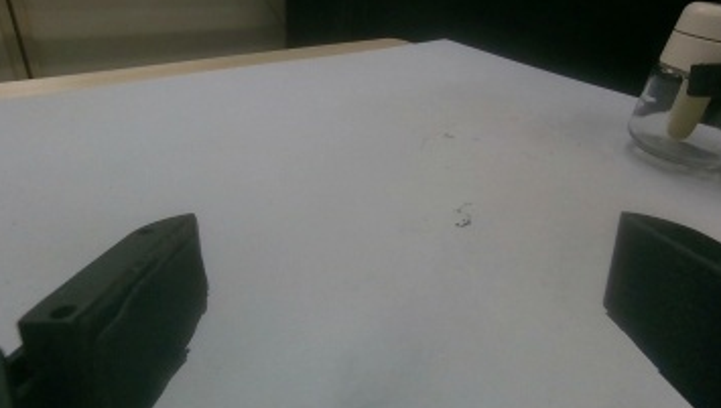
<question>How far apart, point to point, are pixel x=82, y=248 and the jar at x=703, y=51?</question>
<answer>about 43.1 centimetres</answer>
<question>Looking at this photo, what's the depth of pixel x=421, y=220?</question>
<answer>about 26.4 centimetres</answer>
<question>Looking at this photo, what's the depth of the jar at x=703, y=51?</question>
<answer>about 33.0 centimetres</answer>
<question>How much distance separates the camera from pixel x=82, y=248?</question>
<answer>about 20.6 centimetres</answer>
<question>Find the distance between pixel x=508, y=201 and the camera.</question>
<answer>about 29.4 centimetres</answer>
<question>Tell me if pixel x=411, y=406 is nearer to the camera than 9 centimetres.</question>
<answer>no</answer>
